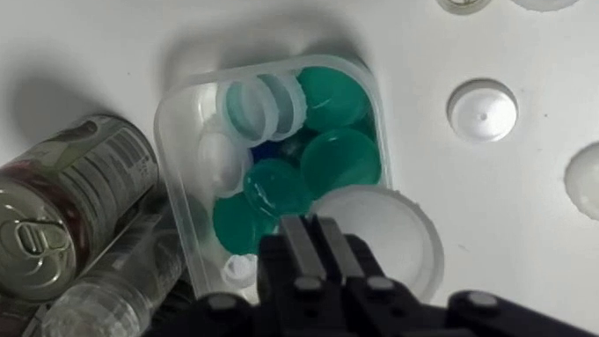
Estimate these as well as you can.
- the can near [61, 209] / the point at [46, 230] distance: 1.5 cm.
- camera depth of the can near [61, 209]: 28.1 cm.
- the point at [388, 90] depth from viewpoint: 33.5 cm.
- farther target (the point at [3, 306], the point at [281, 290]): The point at [3, 306].
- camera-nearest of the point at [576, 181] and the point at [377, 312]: The point at [377, 312].
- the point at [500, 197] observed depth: 34.6 cm.
